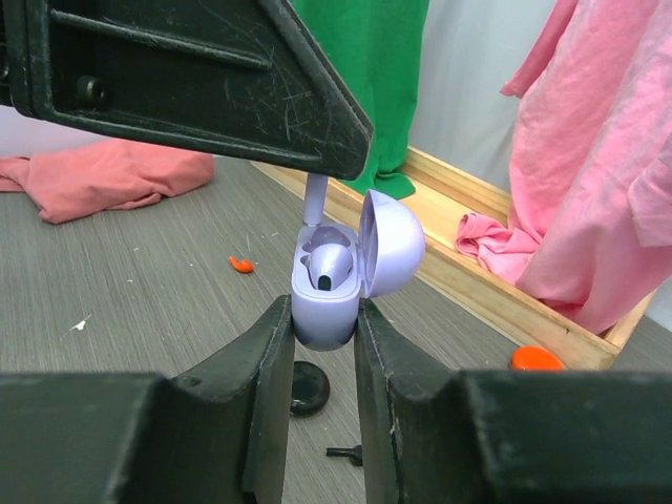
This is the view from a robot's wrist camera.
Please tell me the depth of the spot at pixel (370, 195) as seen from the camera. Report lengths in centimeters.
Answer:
The camera is 12.7 cm from the spot at pixel (370, 195).
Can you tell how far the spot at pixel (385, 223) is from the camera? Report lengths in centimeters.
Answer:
Around 11.8 cm.
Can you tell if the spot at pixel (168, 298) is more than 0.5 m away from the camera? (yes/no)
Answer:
no
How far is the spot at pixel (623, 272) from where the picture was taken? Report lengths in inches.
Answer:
Estimated at 13.7 in.
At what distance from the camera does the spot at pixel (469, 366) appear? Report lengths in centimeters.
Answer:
Roughly 40.4 cm from the viewpoint.
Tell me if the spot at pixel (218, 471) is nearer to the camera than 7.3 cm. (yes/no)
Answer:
yes
